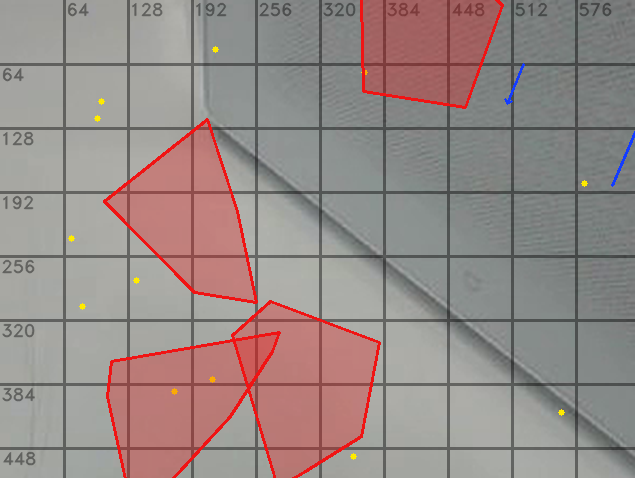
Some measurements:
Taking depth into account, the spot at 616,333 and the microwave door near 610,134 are 82 mm apart.
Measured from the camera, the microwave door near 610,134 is 355 mm away.
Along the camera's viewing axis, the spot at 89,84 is 585 mm out.
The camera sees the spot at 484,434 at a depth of 438 mm.
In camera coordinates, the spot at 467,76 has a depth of 393 mm.
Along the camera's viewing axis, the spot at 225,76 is 520 mm out.
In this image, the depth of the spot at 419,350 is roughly 467 mm.
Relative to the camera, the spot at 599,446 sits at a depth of 438 mm.
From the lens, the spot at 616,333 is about 397 mm away.
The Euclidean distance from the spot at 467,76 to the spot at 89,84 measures 266 mm.
